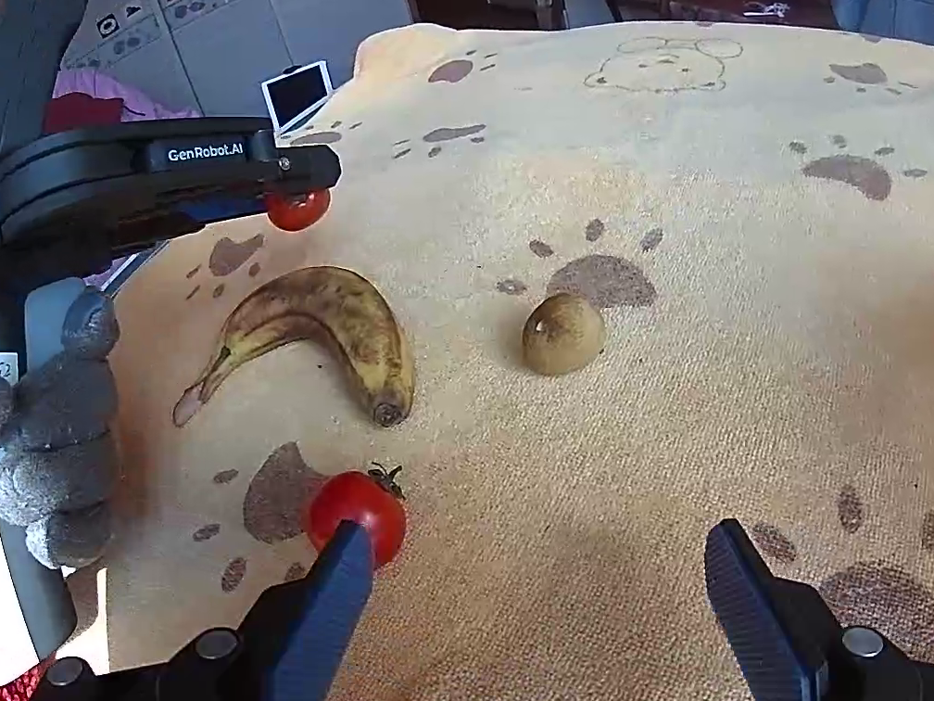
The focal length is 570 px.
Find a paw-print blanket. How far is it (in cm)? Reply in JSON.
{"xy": [726, 222], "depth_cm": 23.2}
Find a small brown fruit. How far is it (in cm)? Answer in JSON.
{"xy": [561, 335], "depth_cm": 18.4}
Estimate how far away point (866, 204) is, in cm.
21.9
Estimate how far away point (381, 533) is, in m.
0.151
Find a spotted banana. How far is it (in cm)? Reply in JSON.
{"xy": [328, 333], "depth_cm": 20.9}
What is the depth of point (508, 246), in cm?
25.3
